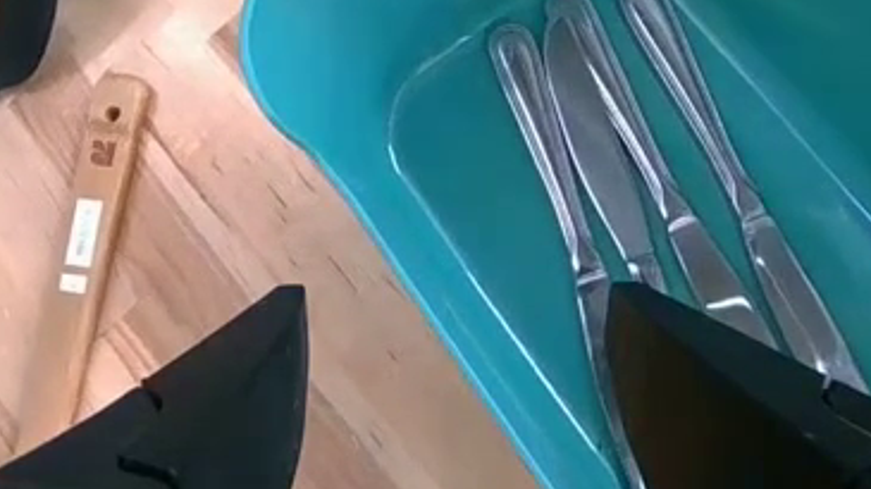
**Question:** Vertical offset of the thin silvery metal utensil seen at (814, 337) w.r.t. gripper axis, gripper frame. No need to be exact.
**Answer:** 102 mm down

**Question:** Along the approach axis only, how far from the fingertips to the thin silvery metal utensil seen at (814, 337)? No need to be exact.
**Answer:** 157 mm

**Question:** Where does the thin silvery metal utensil seen at (814, 337) sit laterally compared with the fingertips? No need to be exact.
**Answer:** 149 mm to the right

